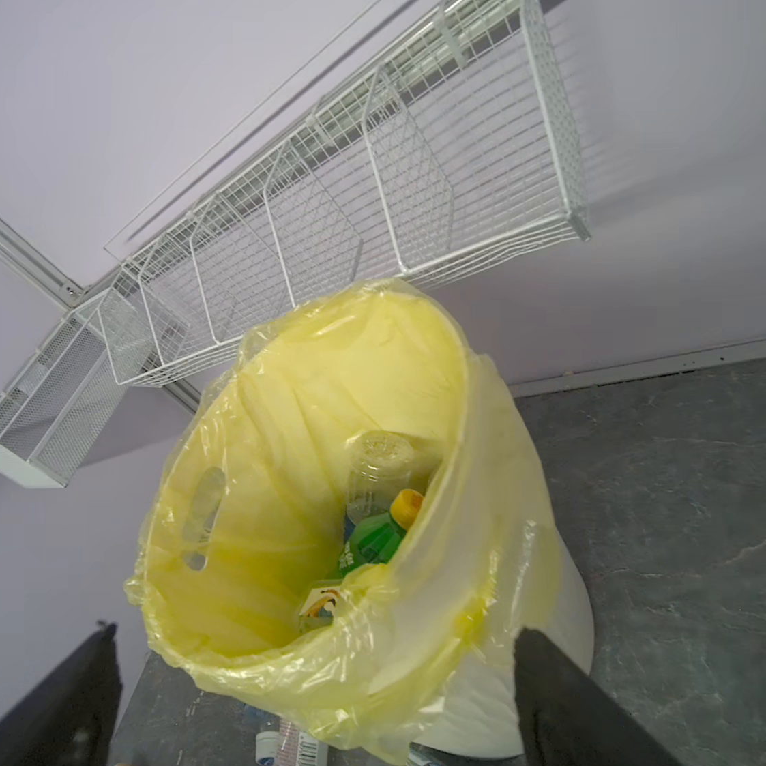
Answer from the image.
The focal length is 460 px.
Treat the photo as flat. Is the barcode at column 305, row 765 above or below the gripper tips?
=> In the photo, the barcode at column 305, row 765 is below the gripper tips.
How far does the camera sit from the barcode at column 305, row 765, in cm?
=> About 43.0 cm from the camera.
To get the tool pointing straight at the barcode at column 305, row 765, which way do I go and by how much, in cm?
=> Move the gripper 0.6 cm left and 39.8 cm down.
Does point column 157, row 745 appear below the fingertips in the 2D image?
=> Yes.
